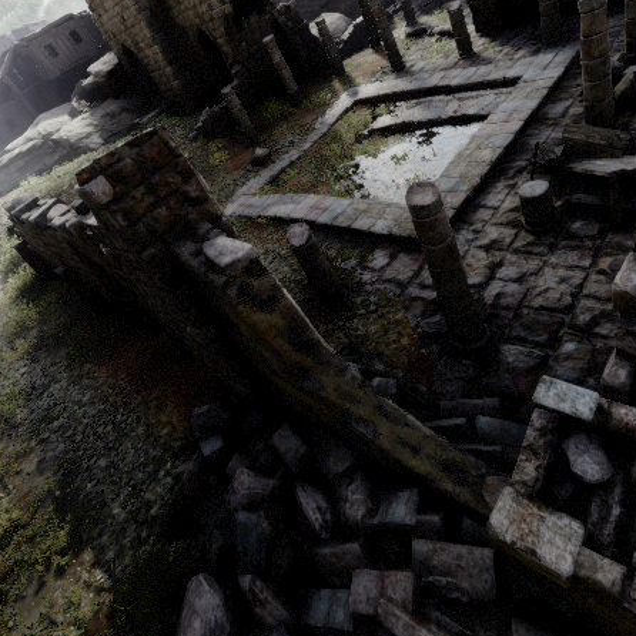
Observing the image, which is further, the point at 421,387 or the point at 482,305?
the point at 482,305

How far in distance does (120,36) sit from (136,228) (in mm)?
26437

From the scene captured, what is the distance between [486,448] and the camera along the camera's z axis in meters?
6.38

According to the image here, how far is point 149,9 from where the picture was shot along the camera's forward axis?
22.2 metres

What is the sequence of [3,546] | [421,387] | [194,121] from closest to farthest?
[421,387]
[3,546]
[194,121]

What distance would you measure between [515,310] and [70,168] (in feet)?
80.9

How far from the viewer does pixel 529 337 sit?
8262 millimetres

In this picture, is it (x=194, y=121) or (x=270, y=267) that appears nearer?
(x=270, y=267)

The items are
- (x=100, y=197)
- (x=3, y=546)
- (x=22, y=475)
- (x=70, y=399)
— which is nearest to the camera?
(x=100, y=197)

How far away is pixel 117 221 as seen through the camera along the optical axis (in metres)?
5.40

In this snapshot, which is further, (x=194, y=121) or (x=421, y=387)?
(x=194, y=121)

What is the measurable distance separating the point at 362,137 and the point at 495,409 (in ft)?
44.7

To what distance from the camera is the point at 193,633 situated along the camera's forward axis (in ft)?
20.7

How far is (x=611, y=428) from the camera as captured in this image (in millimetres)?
4038

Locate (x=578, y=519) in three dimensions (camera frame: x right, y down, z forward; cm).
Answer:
(215, 164, 411)

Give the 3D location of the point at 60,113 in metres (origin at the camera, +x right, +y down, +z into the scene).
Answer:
(-18.10, -14.42, 29.80)

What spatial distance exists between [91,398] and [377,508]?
327 inches

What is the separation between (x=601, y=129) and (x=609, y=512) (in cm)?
951

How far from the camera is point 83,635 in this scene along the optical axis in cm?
706

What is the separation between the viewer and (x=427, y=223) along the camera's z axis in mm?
6723

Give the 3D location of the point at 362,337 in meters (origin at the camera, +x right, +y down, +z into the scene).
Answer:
(0.93, 0.35, 9.85)

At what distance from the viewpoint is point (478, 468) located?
20.2ft

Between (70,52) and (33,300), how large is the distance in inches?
1078
